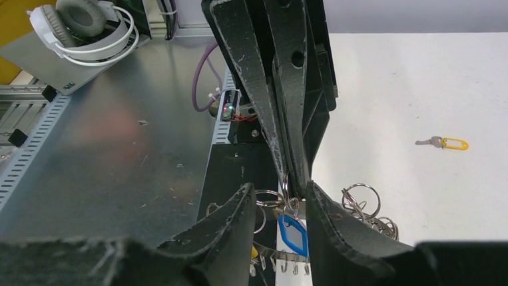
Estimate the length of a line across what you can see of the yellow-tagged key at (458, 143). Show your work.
True span ≈ 4.9 cm
Edge pixels: (441, 142), (468, 145)
Span in pixels = √((468 - 441)² + (145 - 142)²) = 27 px
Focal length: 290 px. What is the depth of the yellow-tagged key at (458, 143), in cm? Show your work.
Distance from the camera = focal length · true span / span in pixels = 290 · 4.9 / 27 = 52.6 cm
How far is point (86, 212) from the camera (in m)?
0.47
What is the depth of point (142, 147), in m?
0.54
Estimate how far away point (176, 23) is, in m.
0.74
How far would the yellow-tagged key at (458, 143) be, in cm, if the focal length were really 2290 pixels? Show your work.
Distance from the camera = focal length · true span / span in pixels = 2290 · 4.9 / 27 = 415.6 cm
